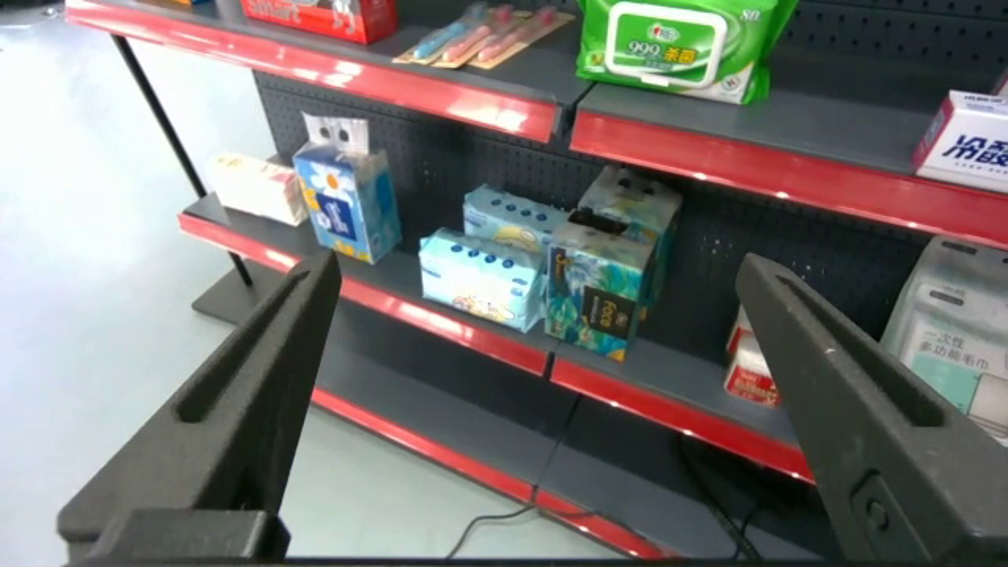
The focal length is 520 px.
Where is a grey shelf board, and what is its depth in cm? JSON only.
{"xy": [848, 109], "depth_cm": 52.8}
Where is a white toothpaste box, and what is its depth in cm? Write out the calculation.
Pixel: (961, 156)
Edge pixels: (959, 182), (975, 95)
Size in pixels = √((975 − 959)² + (182 − 95)²) = 88 px
True size ≈ 6.8 cm
Depth = focal length × true size / size in pixels = 520 × 6.8 / 88 = 40.2 cm
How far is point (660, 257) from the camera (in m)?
0.769
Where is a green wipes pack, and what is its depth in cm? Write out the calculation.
Pixel: (673, 46)
Edge pixels: (580, 51), (769, 51)
Size in pixels = 769 − 580 = 189 px
True size ≈ 18.9 cm
Depth = focal length × true size / size in pixels = 520 × 18.9 / 189 = 52.0 cm
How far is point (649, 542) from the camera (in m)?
0.961
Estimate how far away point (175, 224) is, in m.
1.752
